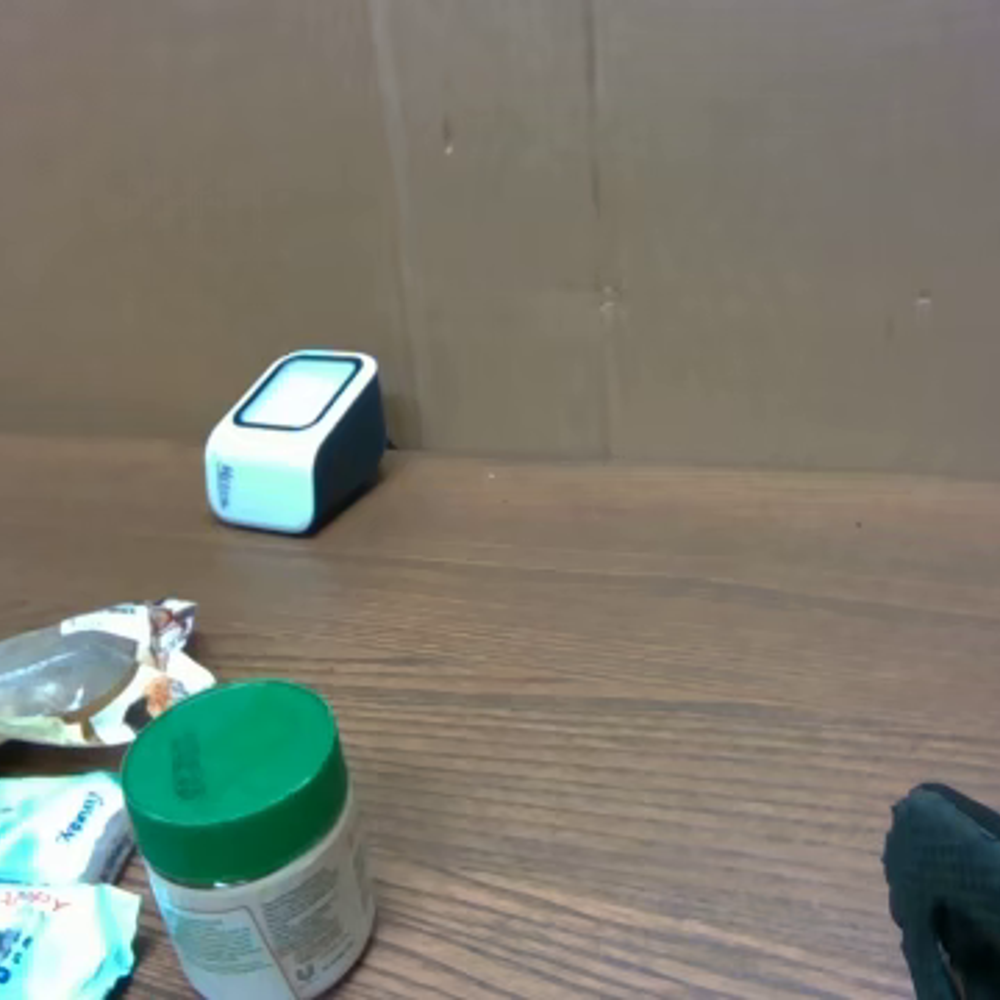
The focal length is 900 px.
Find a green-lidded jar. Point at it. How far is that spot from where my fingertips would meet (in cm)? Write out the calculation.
Where the fingertips would meet: at (457, 827), depth ≈ 9.5 cm
Green-lidded jar: at (234, 773), depth ≈ 26.4 cm
Ahead = object depth - fingertip depth = 26.4 - 9.5 = 16.9 cm
Right of the fingertips ≈ -6.5 cm
Down from the fingertips ≈ 4.6 cm
Total distance = √(ahead² + right² + down²) = √(16.9² + (-6.5)² + 4.6²) = 18.7 cm
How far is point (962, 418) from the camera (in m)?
0.554
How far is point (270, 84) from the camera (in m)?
0.631
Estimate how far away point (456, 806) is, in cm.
35.7
